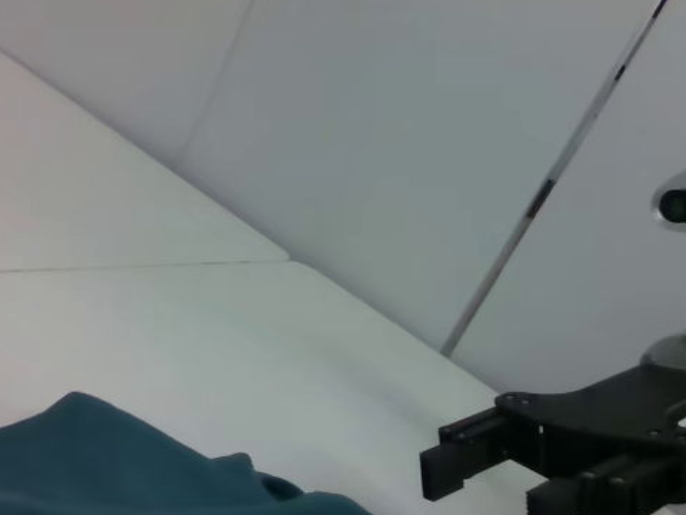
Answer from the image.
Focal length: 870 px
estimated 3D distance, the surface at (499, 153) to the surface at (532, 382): 22 cm
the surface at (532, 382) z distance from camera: 85 cm
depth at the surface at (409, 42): 87 cm
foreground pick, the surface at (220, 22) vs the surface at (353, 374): the surface at (353, 374)
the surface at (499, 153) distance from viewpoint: 84 cm
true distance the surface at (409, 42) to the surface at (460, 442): 55 cm
